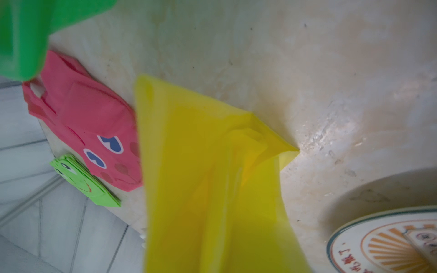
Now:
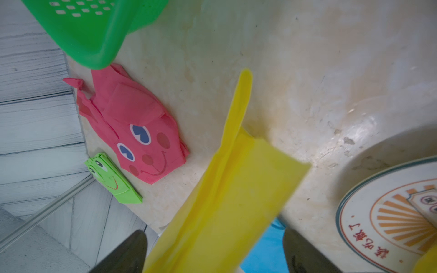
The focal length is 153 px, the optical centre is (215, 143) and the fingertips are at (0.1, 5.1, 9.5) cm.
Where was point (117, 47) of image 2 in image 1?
[40, 53]
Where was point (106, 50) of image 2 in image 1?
[22, 57]
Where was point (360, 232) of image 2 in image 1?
[349, 256]
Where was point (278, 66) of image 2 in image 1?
[276, 83]
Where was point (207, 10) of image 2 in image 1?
[184, 1]
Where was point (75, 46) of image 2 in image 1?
out of view
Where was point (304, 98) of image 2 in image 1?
[305, 123]
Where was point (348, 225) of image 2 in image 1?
[338, 250]
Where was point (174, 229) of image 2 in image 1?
out of view
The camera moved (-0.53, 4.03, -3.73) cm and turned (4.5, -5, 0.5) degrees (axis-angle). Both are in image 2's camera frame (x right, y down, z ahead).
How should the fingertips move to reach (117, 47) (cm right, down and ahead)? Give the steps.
Same point in image 1: (40, 53)
Lens distortion: small
With the camera's turn undone = (40, 53) rotated by (-4.5, 5, -0.5) degrees = (73, 77)
Disparity in x = 73 - 117 = -44 px
Pixels from centre = 73 - 215 = -142 px
Depth = (focal length * move right - pixels from centre * move ahead) / disparity = (153 * (-0.53) - (-142) * (-3.73)) / (-44) = (-81.09 - 529.66) / (-44) = -610.75 / (-44) = 13.9 cm
Right of the camera ≈ -8.9 cm
Down from the camera ≈ -8.1 cm
Offset = (right, down, depth) - fingertips = (-8.9, -8.1, 13.9) - (0.1, 5.1, 9.5) = (-9.0, -13.2, 4.4) cm
Between the fingers? no
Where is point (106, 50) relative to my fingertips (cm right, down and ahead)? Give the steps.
Same point in image 1: (22, 57)
Lens distortion: small
With the camera's turn undone = (22, 57) rotated by (-4.5, 5, -0.5) degrees = (59, 81)
Disparity in x = 59 - 106 = -47 px
Pixels from centre = 59 - 215 = -156 px
Depth = (focal length * move right - pixels from centre * move ahead) / disparity = (153 * (-0.53) - (-156) * (-3.73)) / (-47) = (-81.09 - 581.88) / (-47) = -662.97 / (-47) = 14.1 cm
Right of the camera ≈ -10.1 cm
Down from the camera ≈ -8.0 cm
Offset = (right, down, depth) - fingertips = (-10.1, -8.0, 14.1) - (0.1, 5.1, 9.5) = (-10.2, -13.1, 4.6) cm
Between the fingers? no
